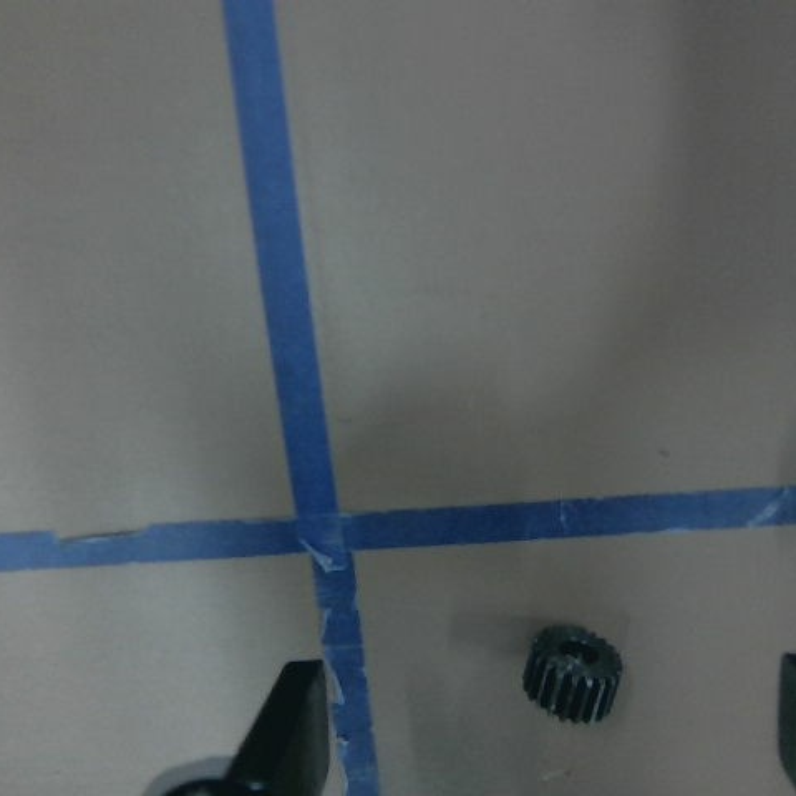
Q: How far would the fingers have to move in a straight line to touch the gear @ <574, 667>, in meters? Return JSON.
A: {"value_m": 0.021}
